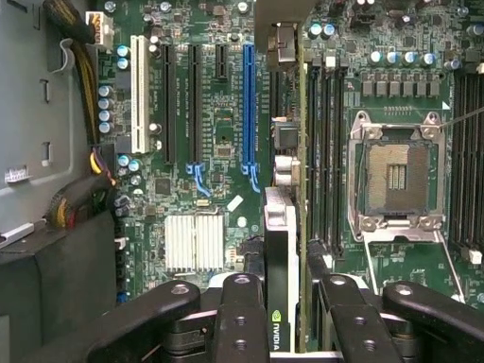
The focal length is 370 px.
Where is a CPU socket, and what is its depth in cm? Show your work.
Position in the image: (395, 159)
Edge pixels: (395, 238), (396, 123)
Size in the image = √((396 − 395)² + (238 − 123)²) = 115 px
Real size ≈ 8.8 cm
Depth = focal length × real size ÷ size in the image = 370 × 8.8 ÷ 115 = 28.3 cm
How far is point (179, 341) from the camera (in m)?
0.09
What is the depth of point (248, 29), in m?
0.28
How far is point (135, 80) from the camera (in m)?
0.27
